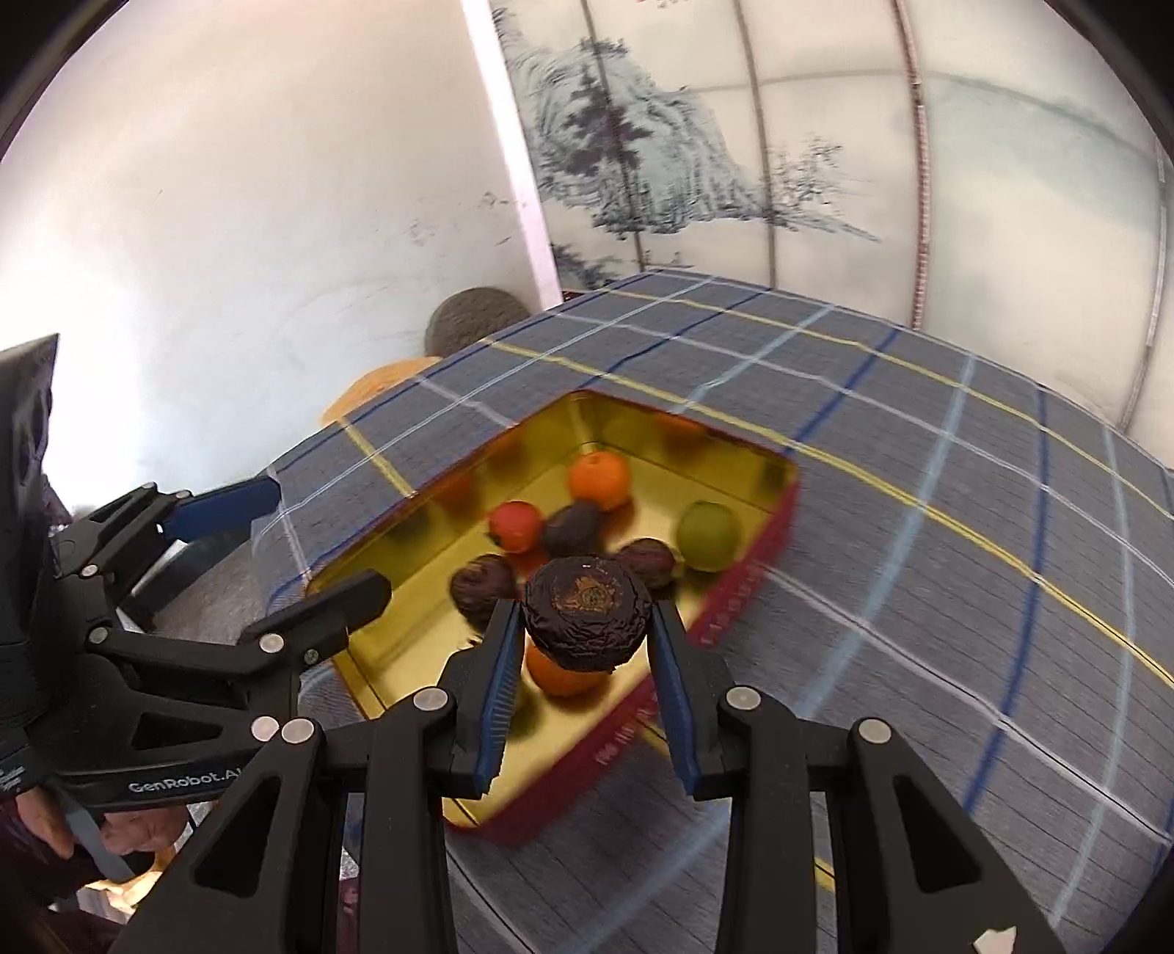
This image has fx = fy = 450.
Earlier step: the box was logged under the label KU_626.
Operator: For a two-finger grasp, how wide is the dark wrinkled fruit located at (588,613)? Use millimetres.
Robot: 32 mm
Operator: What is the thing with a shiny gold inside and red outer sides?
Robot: An open box
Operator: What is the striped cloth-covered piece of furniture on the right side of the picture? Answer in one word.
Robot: Table
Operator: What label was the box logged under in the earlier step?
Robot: The box was logged under the label KU_626.
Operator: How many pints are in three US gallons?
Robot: There are 24 pints in three US gallons.
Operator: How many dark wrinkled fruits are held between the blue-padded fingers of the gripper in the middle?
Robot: There is one dark wrinkled fruit held between them.
